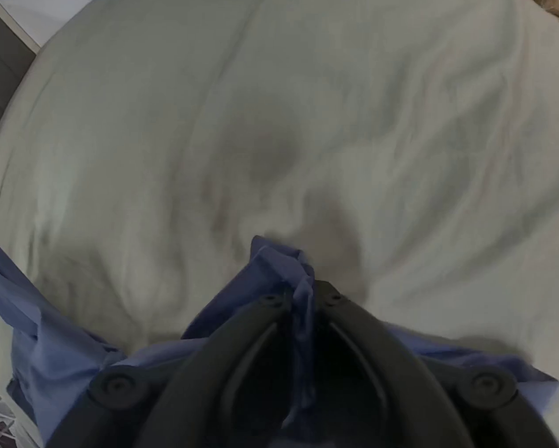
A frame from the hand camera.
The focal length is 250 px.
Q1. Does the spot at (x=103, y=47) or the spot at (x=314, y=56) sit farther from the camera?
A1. the spot at (x=103, y=47)

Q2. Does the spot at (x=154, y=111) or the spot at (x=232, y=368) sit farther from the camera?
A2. the spot at (x=154, y=111)

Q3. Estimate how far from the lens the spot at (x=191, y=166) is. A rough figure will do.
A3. 0.16 meters

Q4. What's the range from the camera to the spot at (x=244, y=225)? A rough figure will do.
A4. 0.14 meters

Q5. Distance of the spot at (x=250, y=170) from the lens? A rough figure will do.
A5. 0.15 meters

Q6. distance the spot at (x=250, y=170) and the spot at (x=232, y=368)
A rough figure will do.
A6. 0.11 meters

